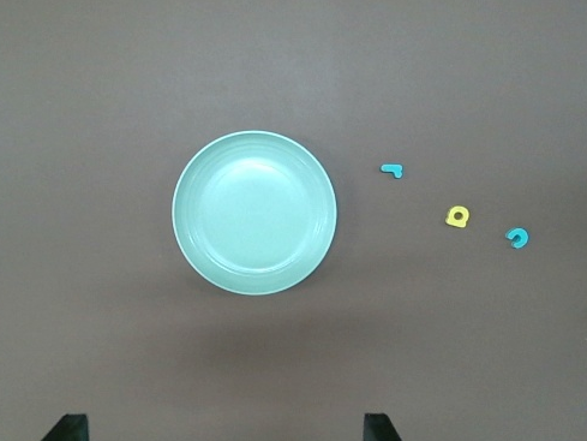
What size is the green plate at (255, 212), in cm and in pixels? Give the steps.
Real size ≈ 19.7 cm
Opposite edges: (254, 131), (254, 295)
Size in the image = 295 − 131 = 164 px
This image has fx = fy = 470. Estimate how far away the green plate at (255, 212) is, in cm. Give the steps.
Distance from the camera = focal length × real size ÷ size in the image = 470 × 19.7 ÷ 164 = 56.5 cm
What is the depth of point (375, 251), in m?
0.58
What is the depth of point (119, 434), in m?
0.64
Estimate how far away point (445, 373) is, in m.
0.61
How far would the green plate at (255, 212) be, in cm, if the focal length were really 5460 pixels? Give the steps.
Distance from the camera = focal length × real size ÷ size in the image = 5460 × 19.7 ÷ 164 = 655.9 cm
